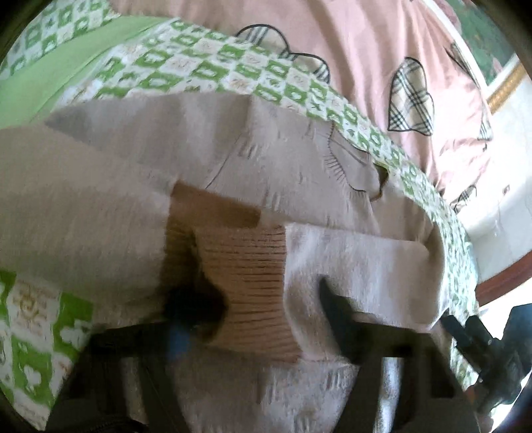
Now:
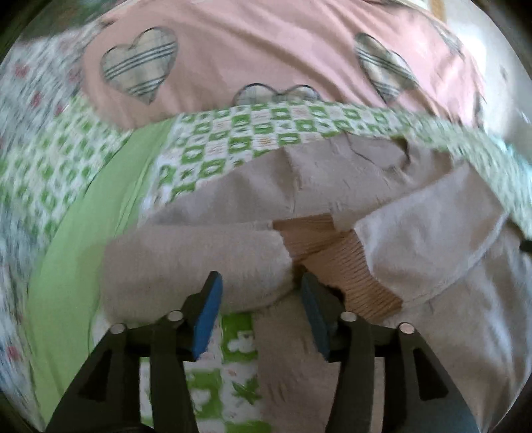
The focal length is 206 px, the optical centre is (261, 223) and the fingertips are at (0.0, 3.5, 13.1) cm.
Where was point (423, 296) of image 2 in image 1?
[324, 362]
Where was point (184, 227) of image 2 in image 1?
[72, 140]
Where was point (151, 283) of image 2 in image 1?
out of view
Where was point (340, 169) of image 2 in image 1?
[304, 158]
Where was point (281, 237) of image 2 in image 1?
[168, 211]
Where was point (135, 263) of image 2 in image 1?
out of view
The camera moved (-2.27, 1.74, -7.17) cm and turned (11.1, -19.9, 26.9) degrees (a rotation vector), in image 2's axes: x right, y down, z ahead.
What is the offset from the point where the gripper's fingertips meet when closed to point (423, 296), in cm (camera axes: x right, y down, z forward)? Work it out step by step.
In image 1: (324, 362)
Lens distortion: too large to triangulate
Depth by eye ~ 14.1 cm
Right of the camera ~ 15.3 cm
Down from the camera ~ 6.9 cm
Offset = (right, down, depth) - fingertips = (15.3, 6.9, 14.1) - (0.0, 3.5, 13.1) = (15.3, 3.4, 1.0) cm
Would the fingertips close on that exact spot? no
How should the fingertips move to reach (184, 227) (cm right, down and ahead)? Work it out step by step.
In image 1: (72, 140)
Lens distortion: too large to triangulate
Depth by eye ~ 19.5 cm
Right of the camera ~ -7.8 cm
Down from the camera ~ 0.3 cm
Offset = (right, down, depth) - fingertips = (-7.8, 0.3, 19.5) - (0.0, 3.5, 13.1) = (-7.8, -3.2, 6.4) cm
Would the fingertips close on that exact spot? no
